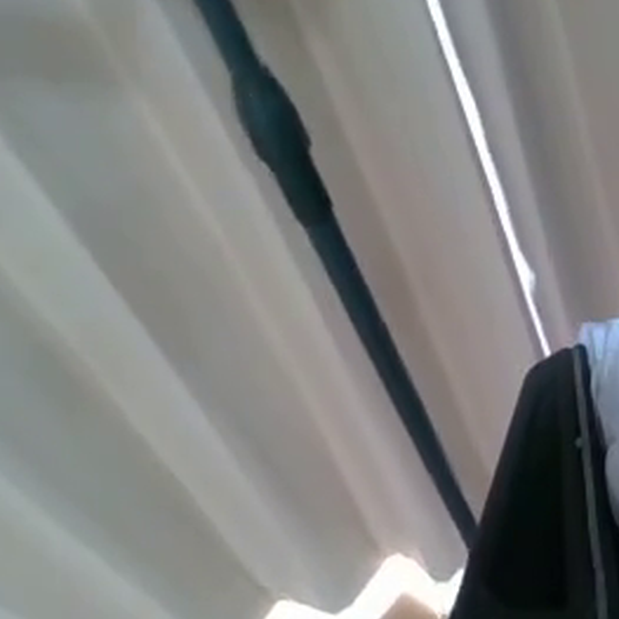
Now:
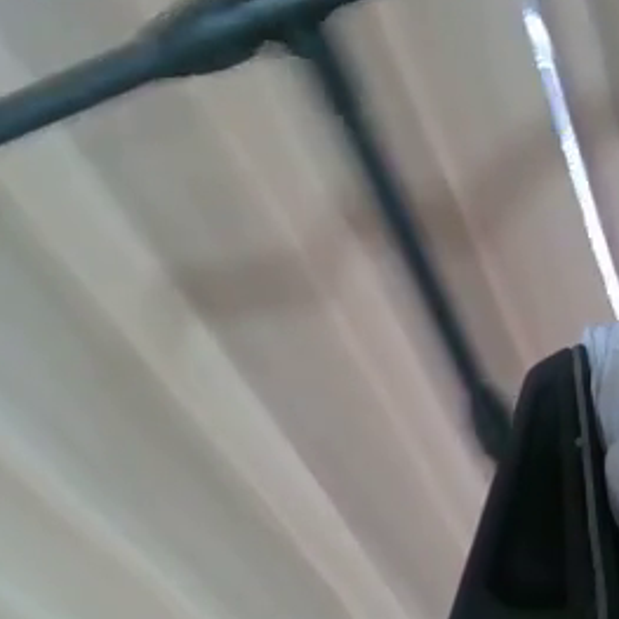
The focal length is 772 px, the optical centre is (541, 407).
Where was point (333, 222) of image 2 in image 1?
out of view
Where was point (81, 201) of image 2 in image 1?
out of view
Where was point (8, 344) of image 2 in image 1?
out of view
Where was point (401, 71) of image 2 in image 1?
out of view
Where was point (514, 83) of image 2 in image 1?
out of view
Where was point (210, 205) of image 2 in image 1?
out of view
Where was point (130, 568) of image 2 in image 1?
out of view
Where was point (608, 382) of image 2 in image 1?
on the gripper
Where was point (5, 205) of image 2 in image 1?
out of view
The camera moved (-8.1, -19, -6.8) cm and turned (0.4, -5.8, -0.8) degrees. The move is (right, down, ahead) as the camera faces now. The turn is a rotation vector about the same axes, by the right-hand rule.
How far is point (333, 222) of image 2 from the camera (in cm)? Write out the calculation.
In image 1: out of view, so can't triangulate
Depth by eye ≈ 72.0 cm
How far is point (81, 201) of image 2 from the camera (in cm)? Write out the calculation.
In image 1: out of view, so can't triangulate
Depth by eye ≈ 67.5 cm
